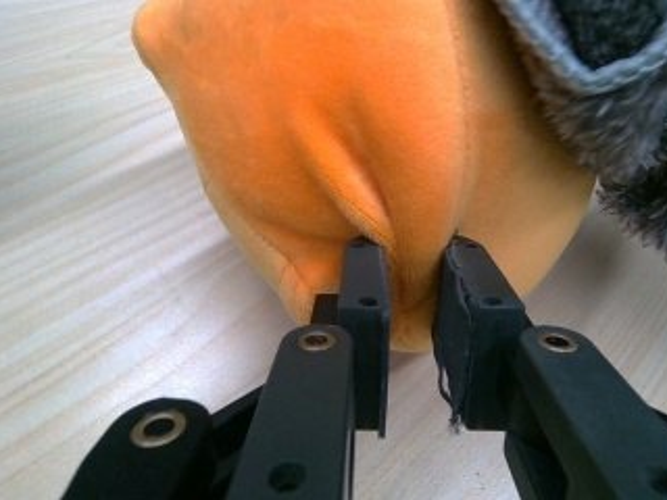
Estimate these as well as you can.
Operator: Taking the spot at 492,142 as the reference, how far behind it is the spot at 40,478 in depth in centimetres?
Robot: ~3.6 centimetres
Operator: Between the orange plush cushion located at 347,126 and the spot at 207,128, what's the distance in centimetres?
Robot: ~3.1 centimetres
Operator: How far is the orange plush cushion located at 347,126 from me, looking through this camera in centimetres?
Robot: ~10.6 centimetres
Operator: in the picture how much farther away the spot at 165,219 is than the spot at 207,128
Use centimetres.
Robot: ~8.2 centimetres
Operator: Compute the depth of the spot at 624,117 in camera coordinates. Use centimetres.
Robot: ~9.2 centimetres
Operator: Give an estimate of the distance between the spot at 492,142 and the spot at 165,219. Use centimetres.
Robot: ~13.5 centimetres
